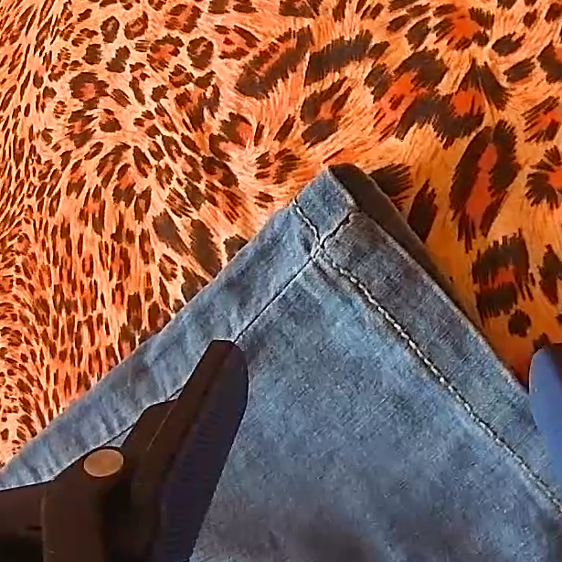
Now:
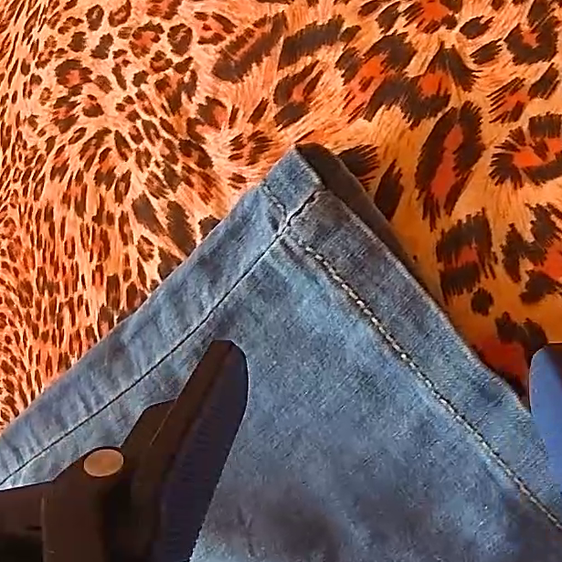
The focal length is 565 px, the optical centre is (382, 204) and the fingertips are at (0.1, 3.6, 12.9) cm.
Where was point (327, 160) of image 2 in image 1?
[359, 180]
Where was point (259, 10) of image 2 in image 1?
[282, 24]
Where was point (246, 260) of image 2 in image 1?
[277, 282]
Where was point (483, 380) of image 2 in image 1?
[522, 403]
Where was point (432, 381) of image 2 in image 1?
[471, 404]
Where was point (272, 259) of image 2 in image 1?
[305, 281]
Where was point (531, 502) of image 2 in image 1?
out of view
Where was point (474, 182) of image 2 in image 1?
[510, 202]
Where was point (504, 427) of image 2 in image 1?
[543, 449]
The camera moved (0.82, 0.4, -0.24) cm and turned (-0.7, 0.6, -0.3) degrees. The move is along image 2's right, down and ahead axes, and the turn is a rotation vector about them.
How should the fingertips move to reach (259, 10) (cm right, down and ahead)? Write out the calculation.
Match in image 1: (282, 24)
Lens distortion: too large to triangulate
Estimated depth ~ 20.2 cm
Right of the camera ~ -4.7 cm
Down from the camera ~ -7.4 cm
Offset = (right, down, depth) - fingertips = (-4.7, -7.4, 20.2) - (0.1, 3.6, 12.9) = (-4.8, -11.0, 7.3) cm
Between the fingers? no
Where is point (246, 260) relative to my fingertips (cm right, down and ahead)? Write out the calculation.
Match in image 1: (277, 282)
Lens distortion: small
With the camera's turn undone = (277, 282) rotated by (0.7, -0.6, 0.3) degrees = (271, 275)
Shift in x = 271 - 246 = 25 px
Pixels from centre = 271 - 382 = -111 px
Depth = (focal length * move right - pixels from centre * move ahead) / shift = (565 * 0.82 - (-111) * (-0.24)) / 25 = (463.3 - 26.64) / 25 = 436.66 / 25 = 17.5 cm
Right of the camera = (x - centre x) * depth / focal length = (246 - 382) * 17.5 / 565 = -4.2 cm
Down from the camera = (y - centre y) * depth / focal length = (260 - 204) * 17.5 / 565 = 1.7 cm
Offset = (right, down, depth) - fingertips = (-4.2, 1.7, 17.5) - (0.1, 3.6, 12.9) = (-4.3, -1.9, 4.6) cm
Between the fingers? no
